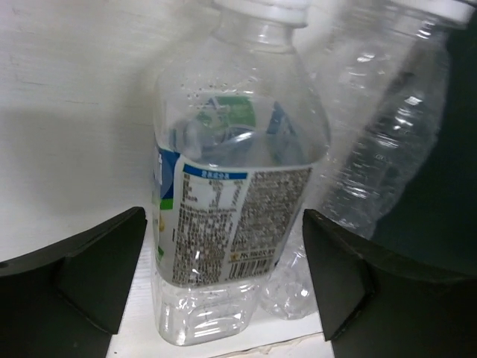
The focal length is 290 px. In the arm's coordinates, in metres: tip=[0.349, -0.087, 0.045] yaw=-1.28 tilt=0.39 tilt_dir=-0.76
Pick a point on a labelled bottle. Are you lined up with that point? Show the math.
Labelled bottle: at (242, 130)
Going straight down, the gripper lands at: (222, 214)
Gap right in the picture ≈ 0.000 m
Gap up in the picture ≈ 0.062 m
Picture right, in the arm's axes = (cos(yaw), sin(yaw)) = (cos(-1.28), sin(-1.28)) = (0.287, -0.958)
Picture up, in the arm's axes = (-sin(yaw), cos(yaw)) = (0.958, 0.287)
Move = gap right * picture right + gap up * picture up = 0.000 * (0.287, -0.958) + 0.062 * (0.958, 0.287) = (0.059, 0.018) m
New position = tip + move = (0.349, -0.087) + (0.059, 0.018) = (0.408, -0.069) m
Distance to move = sqrt(0.059^2 + 0.018^2) = 0.062 m
Lined up (within 0.02 m)? 0.062 >= 0.02, so no
